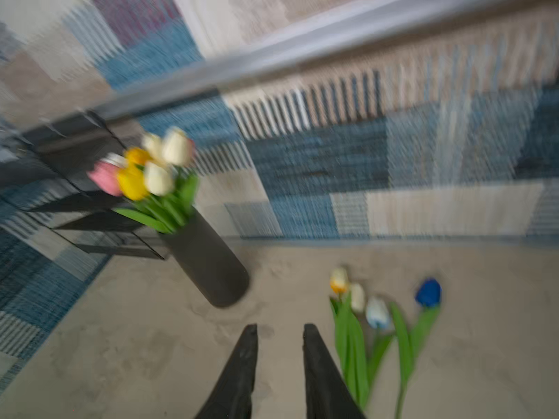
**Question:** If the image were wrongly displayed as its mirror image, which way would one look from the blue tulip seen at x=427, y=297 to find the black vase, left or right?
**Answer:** right

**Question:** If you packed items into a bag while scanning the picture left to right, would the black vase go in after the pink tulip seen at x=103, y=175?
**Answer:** yes

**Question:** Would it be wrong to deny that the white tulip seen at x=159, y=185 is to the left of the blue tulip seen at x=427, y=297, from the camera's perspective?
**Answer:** yes

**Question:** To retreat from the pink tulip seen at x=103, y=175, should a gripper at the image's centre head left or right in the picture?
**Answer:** right

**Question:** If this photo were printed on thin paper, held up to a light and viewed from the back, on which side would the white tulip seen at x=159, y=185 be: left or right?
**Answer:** right

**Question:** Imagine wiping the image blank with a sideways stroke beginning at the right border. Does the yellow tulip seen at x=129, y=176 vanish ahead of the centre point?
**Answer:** no

